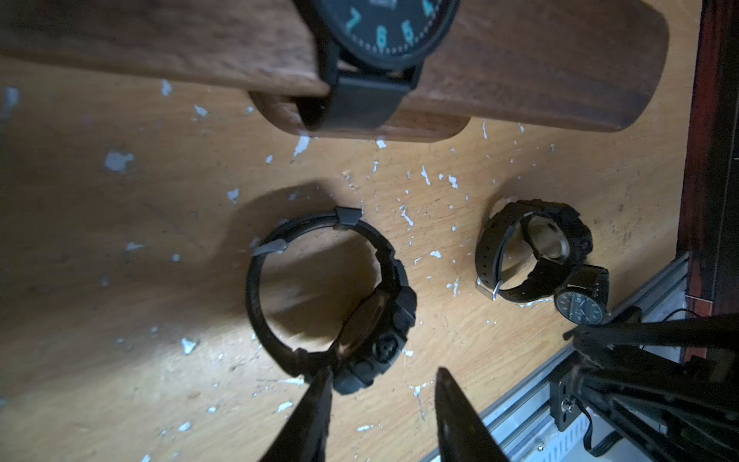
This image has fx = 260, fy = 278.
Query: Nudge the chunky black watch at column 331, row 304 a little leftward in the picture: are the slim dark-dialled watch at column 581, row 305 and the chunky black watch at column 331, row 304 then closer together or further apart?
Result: further apart
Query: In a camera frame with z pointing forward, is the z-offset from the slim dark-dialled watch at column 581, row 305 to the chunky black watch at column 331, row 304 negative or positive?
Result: negative
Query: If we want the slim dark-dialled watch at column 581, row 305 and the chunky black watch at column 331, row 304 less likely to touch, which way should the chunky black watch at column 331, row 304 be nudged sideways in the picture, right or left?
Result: left
